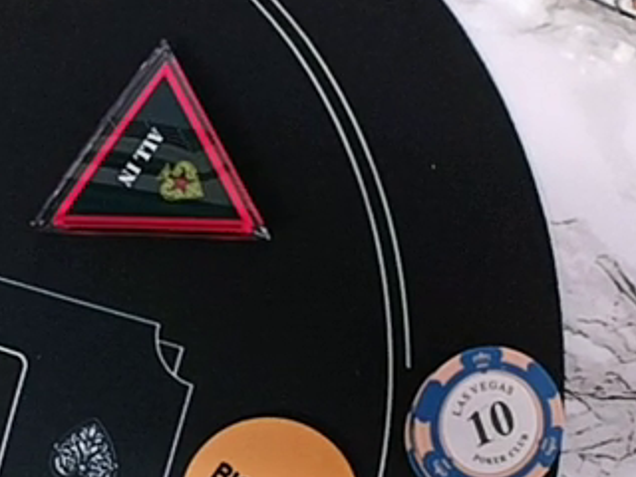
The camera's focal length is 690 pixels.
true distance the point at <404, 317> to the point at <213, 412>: 5.9 cm
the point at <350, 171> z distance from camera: 20.1 cm
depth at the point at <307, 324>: 19.0 cm
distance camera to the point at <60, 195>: 19.3 cm
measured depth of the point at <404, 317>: 19.0 cm
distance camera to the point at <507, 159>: 20.2 cm
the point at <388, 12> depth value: 21.4 cm
